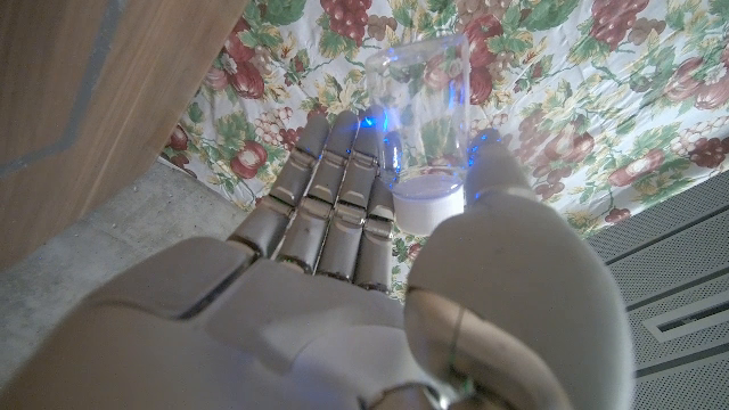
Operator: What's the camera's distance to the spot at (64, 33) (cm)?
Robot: 18.0cm
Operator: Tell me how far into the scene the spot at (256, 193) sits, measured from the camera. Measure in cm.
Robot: 60.5cm
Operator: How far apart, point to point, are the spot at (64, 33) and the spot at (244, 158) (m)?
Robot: 0.380m
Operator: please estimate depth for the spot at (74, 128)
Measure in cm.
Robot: 25.4cm
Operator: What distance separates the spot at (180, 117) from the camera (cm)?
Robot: 51.1cm
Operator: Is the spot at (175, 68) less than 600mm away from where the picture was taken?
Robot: yes
